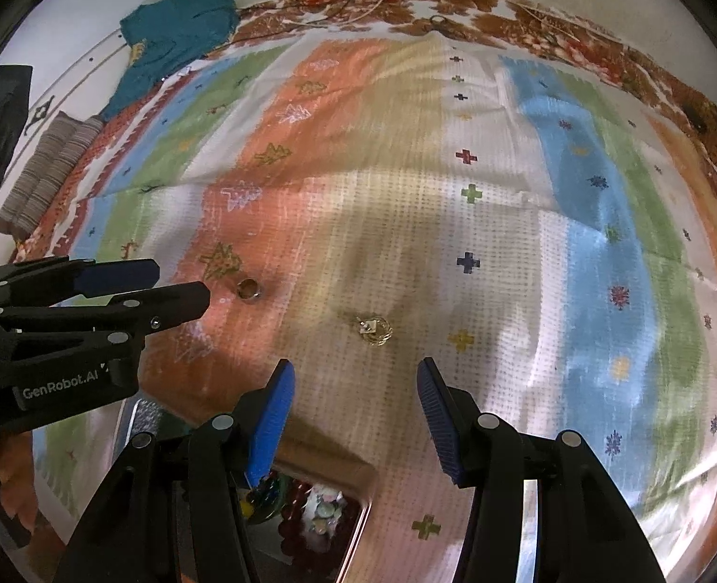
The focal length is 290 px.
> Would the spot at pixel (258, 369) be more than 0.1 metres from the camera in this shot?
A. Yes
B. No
A. Yes
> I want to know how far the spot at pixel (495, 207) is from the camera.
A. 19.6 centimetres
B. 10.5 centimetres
A. 19.6 centimetres
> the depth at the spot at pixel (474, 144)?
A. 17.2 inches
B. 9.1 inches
B. 9.1 inches
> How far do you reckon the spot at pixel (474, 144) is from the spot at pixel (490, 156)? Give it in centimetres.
2.1 centimetres
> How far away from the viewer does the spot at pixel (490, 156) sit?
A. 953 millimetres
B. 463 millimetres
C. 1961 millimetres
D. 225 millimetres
D. 225 millimetres
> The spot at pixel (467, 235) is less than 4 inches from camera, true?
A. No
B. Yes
A. No
